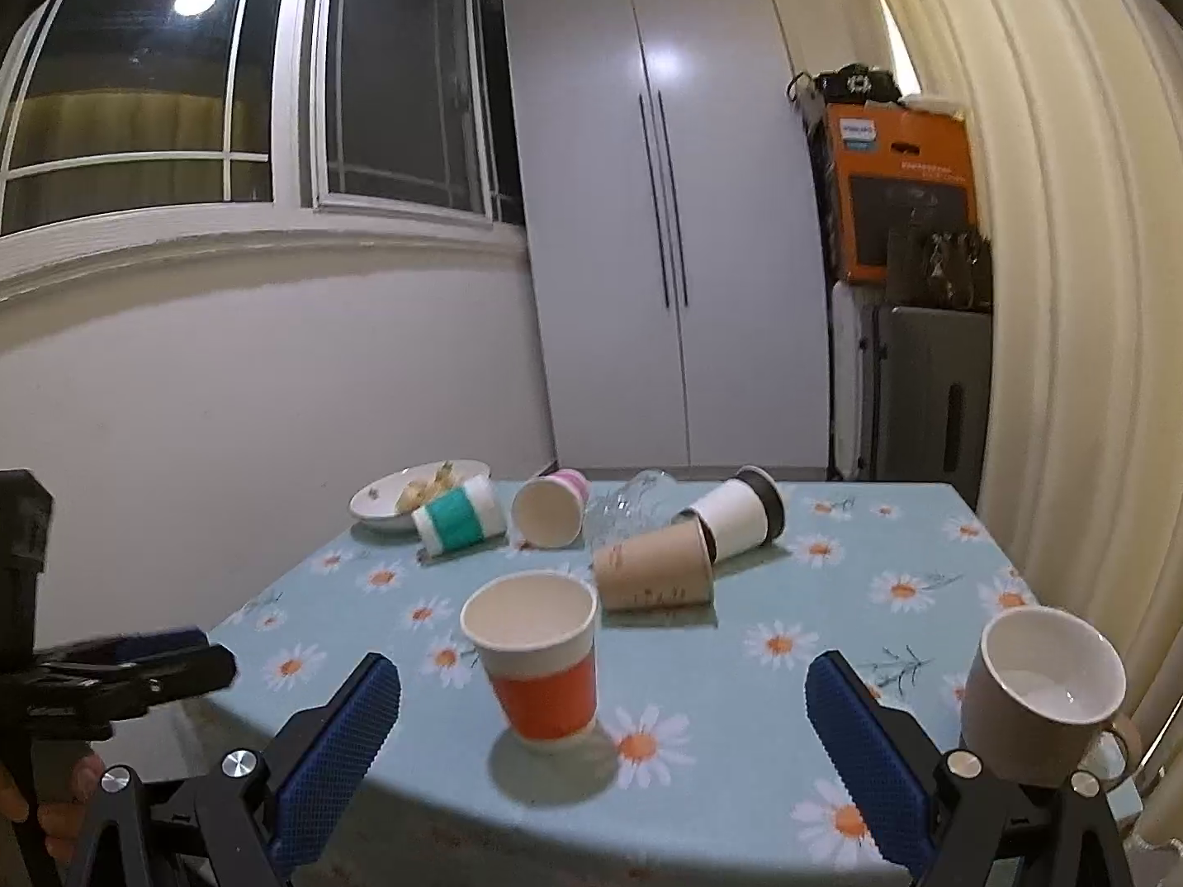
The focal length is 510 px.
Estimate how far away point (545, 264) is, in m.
1.636
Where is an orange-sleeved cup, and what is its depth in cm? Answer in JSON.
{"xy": [529, 625], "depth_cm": 28.9}
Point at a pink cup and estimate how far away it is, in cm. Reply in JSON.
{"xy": [552, 502], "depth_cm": 51.6}
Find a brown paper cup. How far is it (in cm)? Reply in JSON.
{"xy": [662, 569], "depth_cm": 37.9}
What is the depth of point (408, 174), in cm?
107.8
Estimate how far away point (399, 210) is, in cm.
100.8
